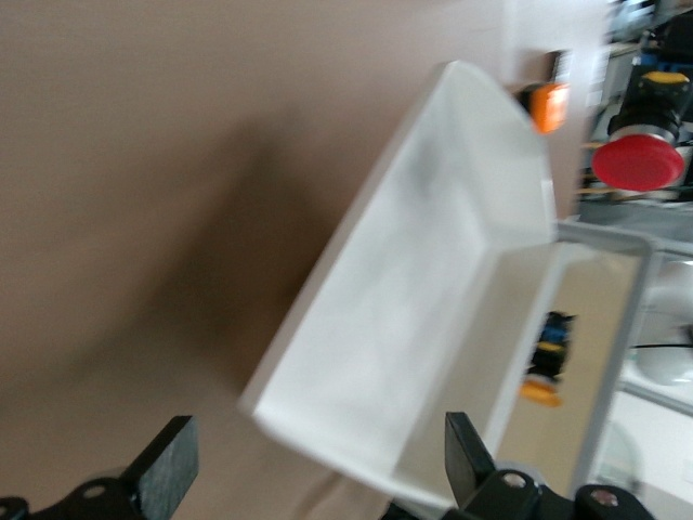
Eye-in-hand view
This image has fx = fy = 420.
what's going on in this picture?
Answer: a robot gripper's black fingers are near an open white bin on a tan surface, with a few push-button style parts and other containers off to the right.
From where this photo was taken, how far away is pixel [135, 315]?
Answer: 30.9 centimeters
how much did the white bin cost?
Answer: can't tell from a photo
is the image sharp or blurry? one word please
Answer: blurry
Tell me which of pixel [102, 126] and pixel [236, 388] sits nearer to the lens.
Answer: Pixel [102, 126]
